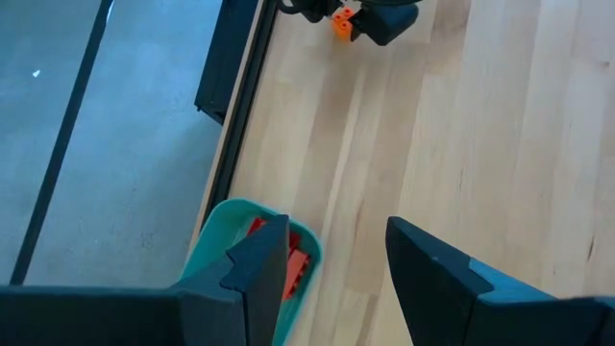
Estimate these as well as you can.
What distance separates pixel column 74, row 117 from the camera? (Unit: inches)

61.4 in

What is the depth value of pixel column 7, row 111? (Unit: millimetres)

1630 mm

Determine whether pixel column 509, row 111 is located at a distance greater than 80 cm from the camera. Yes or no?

no

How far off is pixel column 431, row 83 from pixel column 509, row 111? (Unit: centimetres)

11.2 cm

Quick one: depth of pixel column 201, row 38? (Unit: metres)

1.532 m

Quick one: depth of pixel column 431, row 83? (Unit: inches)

17.8 in

